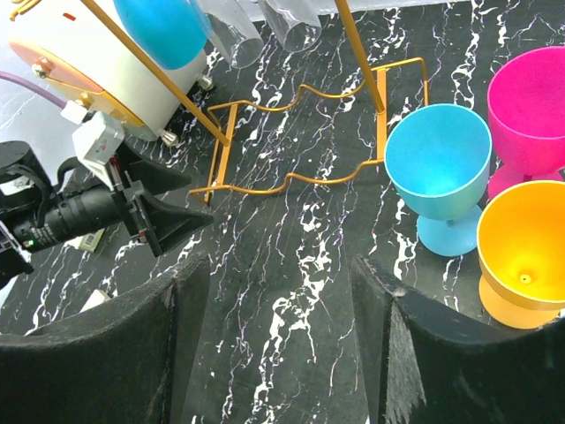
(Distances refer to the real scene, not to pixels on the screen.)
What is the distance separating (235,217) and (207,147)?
158 millimetres

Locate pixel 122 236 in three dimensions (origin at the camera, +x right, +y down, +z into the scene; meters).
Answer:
(-0.275, 0.042, 0.668)

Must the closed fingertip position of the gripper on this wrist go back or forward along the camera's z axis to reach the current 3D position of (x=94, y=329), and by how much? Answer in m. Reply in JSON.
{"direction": "back", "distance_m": 0.074}

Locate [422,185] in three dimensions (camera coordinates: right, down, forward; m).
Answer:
(0.138, -0.025, 0.370)

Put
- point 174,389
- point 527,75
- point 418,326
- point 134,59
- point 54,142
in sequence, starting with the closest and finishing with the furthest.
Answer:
1. point 418,326
2. point 174,389
3. point 527,75
4. point 134,59
5. point 54,142

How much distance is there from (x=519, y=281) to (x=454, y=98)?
26.5 cm

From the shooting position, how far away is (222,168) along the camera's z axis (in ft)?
2.007

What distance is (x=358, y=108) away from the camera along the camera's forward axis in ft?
1.820

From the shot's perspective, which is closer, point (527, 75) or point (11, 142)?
point (527, 75)

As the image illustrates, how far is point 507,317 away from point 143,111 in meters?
0.553

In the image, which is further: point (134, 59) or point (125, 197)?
point (134, 59)

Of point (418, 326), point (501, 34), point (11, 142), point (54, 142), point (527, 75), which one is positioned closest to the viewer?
point (418, 326)

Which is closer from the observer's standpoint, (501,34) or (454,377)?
(454,377)

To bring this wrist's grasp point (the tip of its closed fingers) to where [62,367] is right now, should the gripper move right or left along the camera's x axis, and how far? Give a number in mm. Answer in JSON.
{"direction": "left", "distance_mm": 30}

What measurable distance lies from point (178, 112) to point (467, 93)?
50.4 cm

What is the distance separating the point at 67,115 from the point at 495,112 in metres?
0.413

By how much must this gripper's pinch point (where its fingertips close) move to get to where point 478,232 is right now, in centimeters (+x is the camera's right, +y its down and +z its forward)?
(13.6, -0.5, 10.7)

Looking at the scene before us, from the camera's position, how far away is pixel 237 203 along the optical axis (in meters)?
0.584

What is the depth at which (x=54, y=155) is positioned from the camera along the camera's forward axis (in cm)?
80.7

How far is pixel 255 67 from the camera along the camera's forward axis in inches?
27.21

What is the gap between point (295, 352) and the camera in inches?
17.79

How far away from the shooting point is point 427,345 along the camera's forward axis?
0.064 m

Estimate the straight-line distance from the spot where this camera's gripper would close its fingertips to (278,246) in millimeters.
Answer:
373

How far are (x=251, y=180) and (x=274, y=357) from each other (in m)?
0.260

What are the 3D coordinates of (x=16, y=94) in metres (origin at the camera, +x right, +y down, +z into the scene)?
(-0.498, -0.221, 0.734)

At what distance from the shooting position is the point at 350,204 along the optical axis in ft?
1.633

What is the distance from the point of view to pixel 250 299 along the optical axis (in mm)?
508
